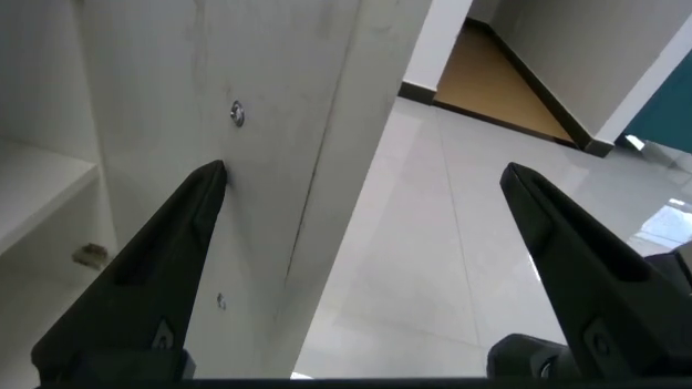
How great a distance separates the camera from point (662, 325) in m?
0.07

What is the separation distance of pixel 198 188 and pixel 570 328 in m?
0.11

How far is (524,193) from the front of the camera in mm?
112

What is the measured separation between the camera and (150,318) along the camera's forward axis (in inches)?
2.81

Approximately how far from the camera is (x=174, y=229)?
0.09 meters

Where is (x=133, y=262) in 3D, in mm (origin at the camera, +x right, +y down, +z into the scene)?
(-50, 16, 84)

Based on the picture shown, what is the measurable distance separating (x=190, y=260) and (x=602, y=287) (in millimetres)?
99

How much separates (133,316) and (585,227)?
107mm

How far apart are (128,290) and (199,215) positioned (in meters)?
0.03

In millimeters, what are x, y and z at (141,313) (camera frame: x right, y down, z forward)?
(-40, 23, 70)

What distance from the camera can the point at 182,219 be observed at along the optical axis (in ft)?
0.32

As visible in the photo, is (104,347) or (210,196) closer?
(104,347)

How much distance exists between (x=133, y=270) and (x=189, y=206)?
2.5cm

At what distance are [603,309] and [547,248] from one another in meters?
0.02

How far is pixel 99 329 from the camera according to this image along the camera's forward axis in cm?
6.6

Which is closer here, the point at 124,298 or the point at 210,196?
the point at 124,298

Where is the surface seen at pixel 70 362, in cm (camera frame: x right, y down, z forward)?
(-4.8, 2.9, 6.1)

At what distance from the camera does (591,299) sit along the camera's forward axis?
0.08 m

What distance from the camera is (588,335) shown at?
0.08 metres

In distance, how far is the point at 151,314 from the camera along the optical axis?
2.84 inches
